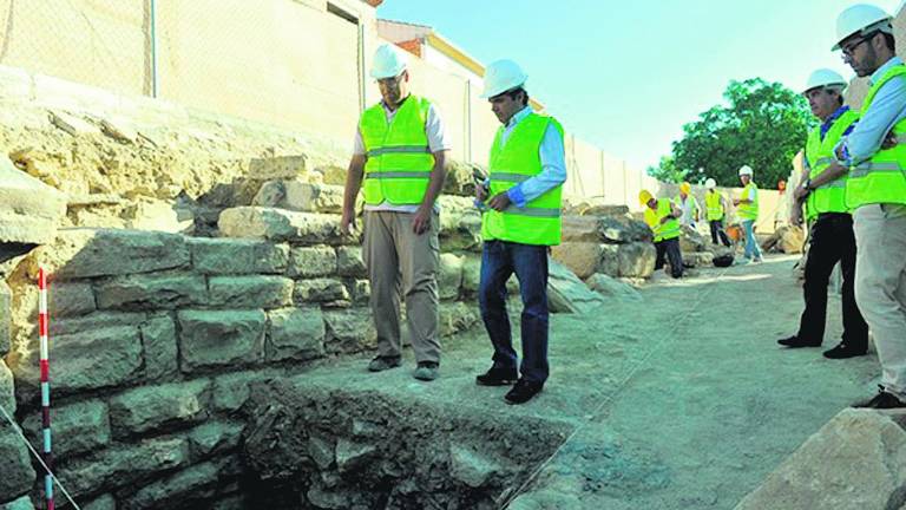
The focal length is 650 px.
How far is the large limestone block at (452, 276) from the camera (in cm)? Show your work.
Edge pixels: (451, 253), (448, 299)
True size ≈ 36.3 cm
Size in pixels = √((451 - 448)² + (299 - 253)²) = 46 px
Distance = focal length × true size / size in pixels = 650 × 36.3 / 46 = 512.9 cm
